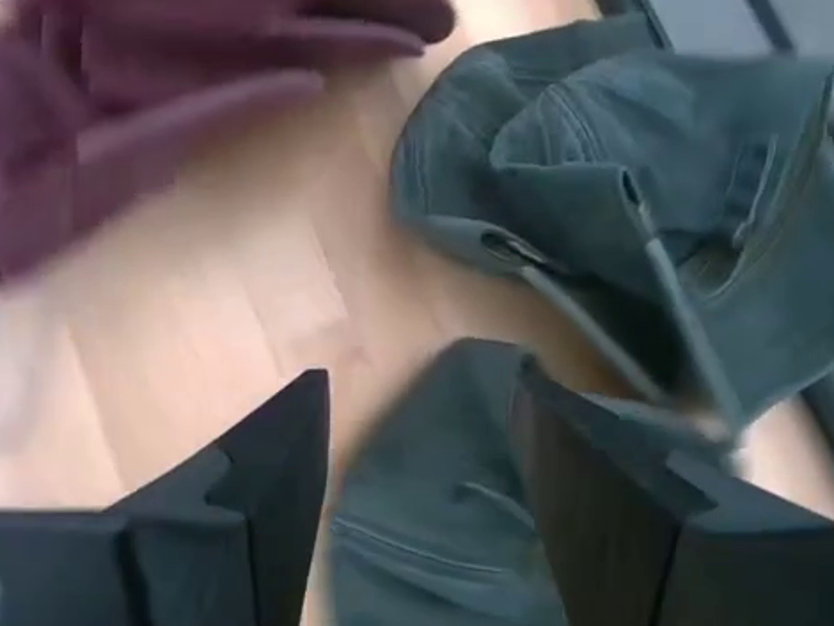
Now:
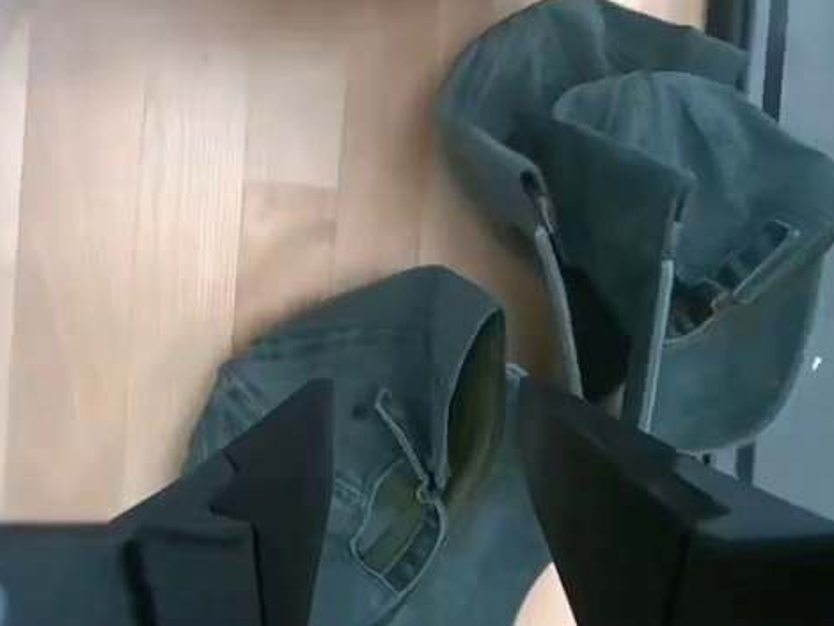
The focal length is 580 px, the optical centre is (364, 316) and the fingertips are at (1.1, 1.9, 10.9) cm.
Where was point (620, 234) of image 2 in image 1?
[597, 235]
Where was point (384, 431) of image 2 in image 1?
[488, 504]
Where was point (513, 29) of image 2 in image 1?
[426, 111]
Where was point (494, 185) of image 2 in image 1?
[466, 253]
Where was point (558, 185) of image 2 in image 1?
[528, 218]
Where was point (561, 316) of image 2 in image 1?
[584, 326]
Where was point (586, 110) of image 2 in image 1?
[521, 143]
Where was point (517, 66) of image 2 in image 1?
[445, 136]
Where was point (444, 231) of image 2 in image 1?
[456, 301]
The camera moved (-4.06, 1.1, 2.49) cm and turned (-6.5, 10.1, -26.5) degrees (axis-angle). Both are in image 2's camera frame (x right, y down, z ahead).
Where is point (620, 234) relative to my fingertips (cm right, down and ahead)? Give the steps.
Match in image 1: (597, 235)
Lens distortion: small
Without the rotation = (597, 235) rotated by (6.5, -10.1, 26.5) degrees = (516, 261)
Disparity in x = 516 − 620 = -104 px
Pixels from centre = 516 − 364 = 152 px
Depth = (focal length × move right − pixels from centre × move ahead) / disparity = (580 × (-4.06) − 152 × 2.49) / (-104) = (-2354.8 − 378.48) / (-104) = -2733.28 / (-104) = 26.3 cm
Right of the camera = (x − centre x) × depth / focal length = (620 − 364) × 26.3 / 580 = 11.6 cm
Down from the camera = (y − centre y) × depth / focal length = (234 − 316) × 26.3 / 580 = -3.7 cm
From the fingertips = (right, down, depth) − fingertips = (11.6, -3.7, 26.3) − (1.1, 1.9, 10.9) = (10.5, -5.6, 15.4) cm
Would the fingertips close on that exact spot? no
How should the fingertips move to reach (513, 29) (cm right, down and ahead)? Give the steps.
Match in image 1: (426, 111)
Lens distortion: small
Without the rotation = (426, 111) rotated by (6.5, -10.1, 26.5) degrees = (430, 68)
Disparity in x = 430 − 513 = -83 px
Pixels from centre = 430 − 364 = 66 px
Depth = (focal length × move right − pixels from centre × move ahead) / disparity = (580 × (-4.06) − 66 × 2.49) / (-83) = (-2354.8 − 164.34) / (-83) = -2519.14 / (-83) = 30.4 cm
Right of the camera ≈ 7.9 cm
Down from the camera ≈ -15.2 cm
From the fingertips = (right, down, depth) − fingertips = (7.9, -15.2, 30.4) − (1.1, 1.9, 10.9) = (6.8, -17.1, 19.5) cm
Would the fingertips close on that exact spot? no
